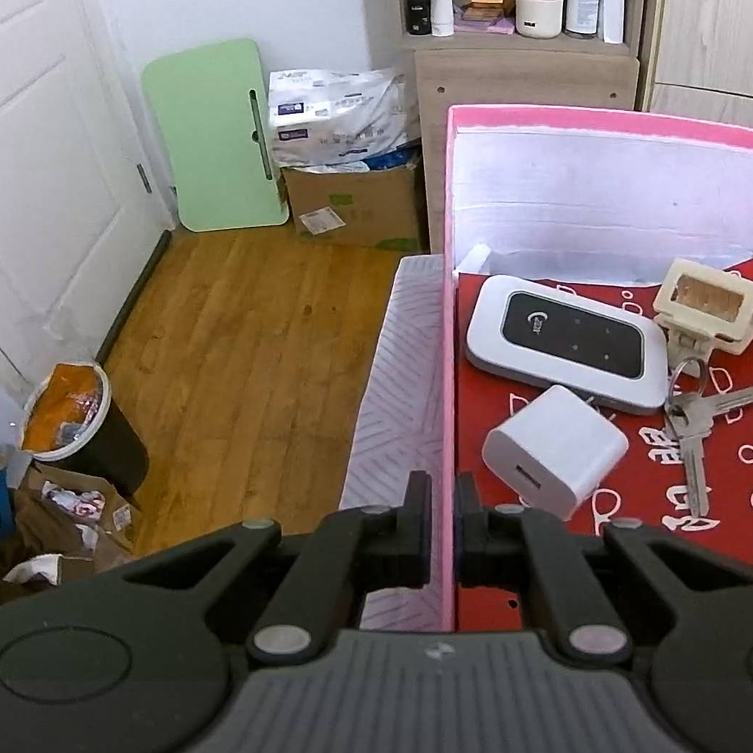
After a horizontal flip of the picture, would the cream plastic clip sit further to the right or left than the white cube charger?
left

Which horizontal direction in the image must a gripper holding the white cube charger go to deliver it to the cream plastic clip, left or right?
right

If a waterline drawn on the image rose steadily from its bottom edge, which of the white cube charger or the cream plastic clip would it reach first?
the white cube charger

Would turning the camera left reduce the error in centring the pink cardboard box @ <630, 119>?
no

